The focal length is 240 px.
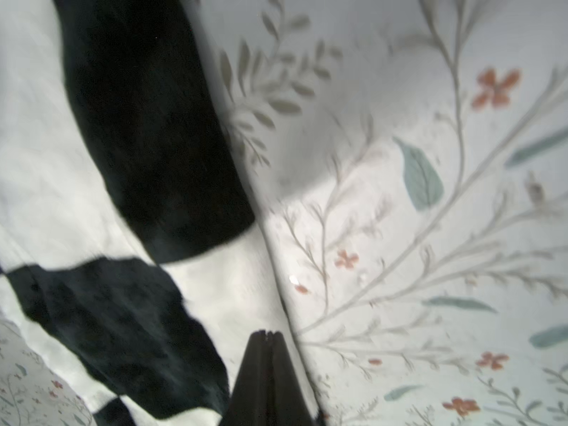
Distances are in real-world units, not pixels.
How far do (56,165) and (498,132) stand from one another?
21.4 cm

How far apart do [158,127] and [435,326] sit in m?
0.182

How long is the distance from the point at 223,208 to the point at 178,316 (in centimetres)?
9.1

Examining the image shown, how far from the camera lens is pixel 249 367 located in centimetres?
7.0

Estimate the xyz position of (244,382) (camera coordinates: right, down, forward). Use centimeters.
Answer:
(-1.1, 4.3, 6.4)

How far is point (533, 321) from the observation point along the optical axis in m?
0.137

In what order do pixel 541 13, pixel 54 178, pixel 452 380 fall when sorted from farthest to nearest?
pixel 452 380
pixel 54 178
pixel 541 13

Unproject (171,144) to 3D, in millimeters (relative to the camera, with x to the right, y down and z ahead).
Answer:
(-50, -29, 104)

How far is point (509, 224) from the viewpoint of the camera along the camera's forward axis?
11.7 centimetres

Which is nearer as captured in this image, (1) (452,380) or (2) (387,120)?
(2) (387,120)

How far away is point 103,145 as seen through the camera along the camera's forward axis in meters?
0.103

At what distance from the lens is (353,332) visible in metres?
0.162

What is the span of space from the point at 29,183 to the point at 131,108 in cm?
9.5

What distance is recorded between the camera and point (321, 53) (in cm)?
10.0

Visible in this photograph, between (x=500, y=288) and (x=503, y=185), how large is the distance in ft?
0.182

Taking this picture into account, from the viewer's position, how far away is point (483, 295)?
13.5cm

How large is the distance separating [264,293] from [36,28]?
0.513ft

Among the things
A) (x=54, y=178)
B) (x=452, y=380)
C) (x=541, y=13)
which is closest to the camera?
(x=541, y=13)

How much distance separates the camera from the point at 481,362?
15.5 cm

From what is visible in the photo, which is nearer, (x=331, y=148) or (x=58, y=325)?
(x=331, y=148)

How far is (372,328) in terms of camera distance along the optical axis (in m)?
0.158

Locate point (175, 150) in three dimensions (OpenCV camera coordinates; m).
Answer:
(-0.049, -0.026, 0.105)

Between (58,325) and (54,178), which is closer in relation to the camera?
(54,178)
